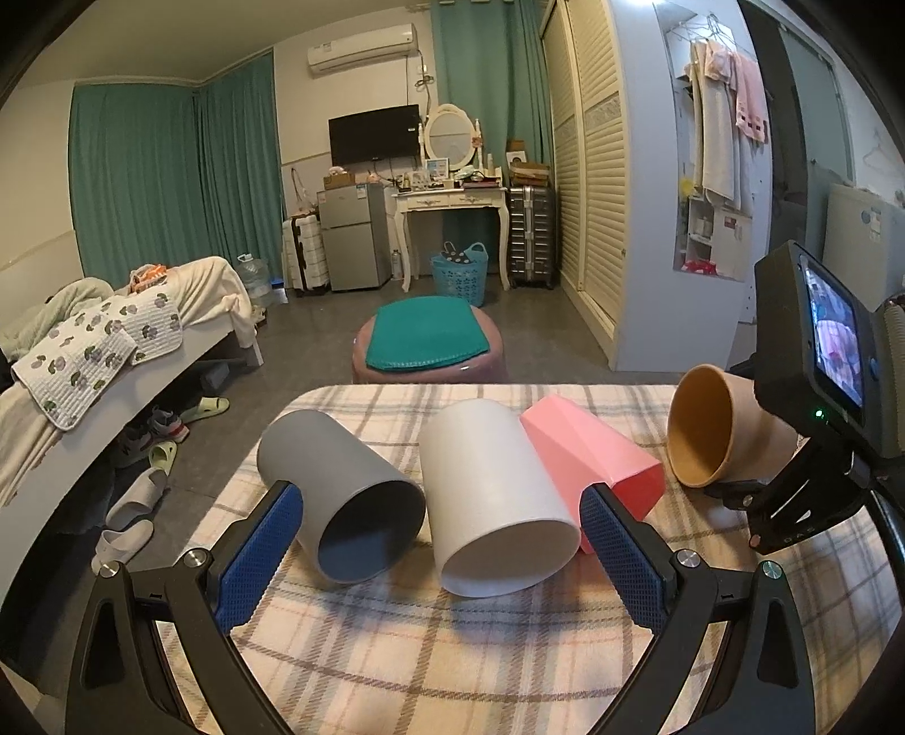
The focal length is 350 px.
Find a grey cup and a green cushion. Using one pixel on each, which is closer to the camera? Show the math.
Grey cup: at (362, 517), depth ≈ 21.0 cm
Green cushion: at (422, 333), depth ≈ 57.6 cm
Compare the depths: 21.0 < 57.6
Closer to the camera: grey cup
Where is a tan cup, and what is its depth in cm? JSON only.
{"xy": [721, 437], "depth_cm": 20.0}
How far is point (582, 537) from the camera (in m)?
0.169
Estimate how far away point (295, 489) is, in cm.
10.2
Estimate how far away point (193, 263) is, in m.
1.166
